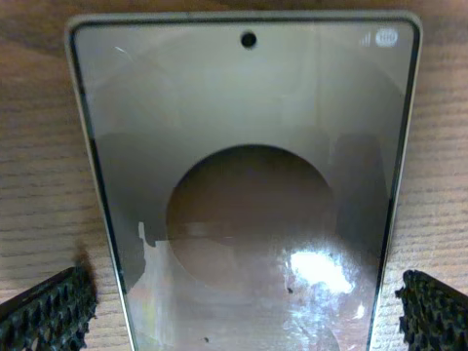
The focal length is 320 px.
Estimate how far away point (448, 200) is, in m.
0.10
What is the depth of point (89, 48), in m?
0.07
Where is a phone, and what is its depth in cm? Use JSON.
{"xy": [246, 105], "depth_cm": 7.5}
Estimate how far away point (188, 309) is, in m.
0.10
